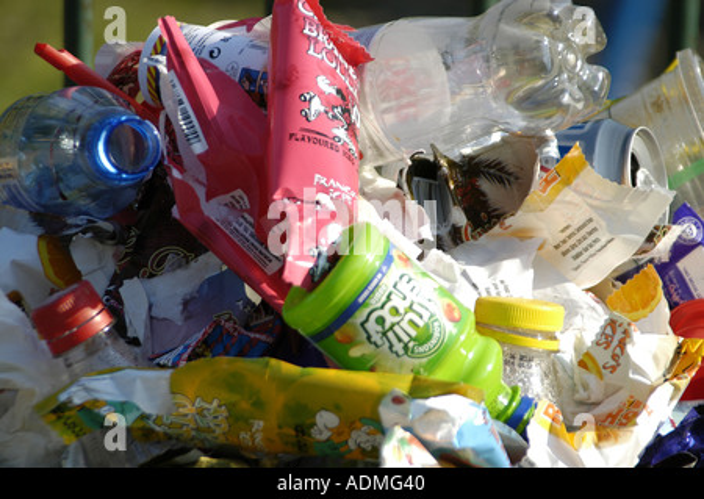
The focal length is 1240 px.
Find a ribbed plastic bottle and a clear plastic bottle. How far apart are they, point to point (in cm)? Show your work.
Ribbed plastic bottle: at (401, 324), depth ≈ 57.2 cm
Clear plastic bottle: at (82, 332), depth ≈ 60.6 cm
Gap in the image plane ≈ 15.4 cm
Depth gap = 60.6 - 57.2 = 3.4 cm
Total distance = sqrt(gap in the image plane^2 + depth gap^2) = sqrt(15.4^2 + 3.4^2) = 15.8 cm
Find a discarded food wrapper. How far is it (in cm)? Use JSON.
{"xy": [244, 404], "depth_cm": 57.0}
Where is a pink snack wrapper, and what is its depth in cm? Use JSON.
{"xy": [219, 163], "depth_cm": 67.3}
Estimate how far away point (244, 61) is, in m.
0.715
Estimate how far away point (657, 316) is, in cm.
70.2
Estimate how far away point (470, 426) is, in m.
0.538
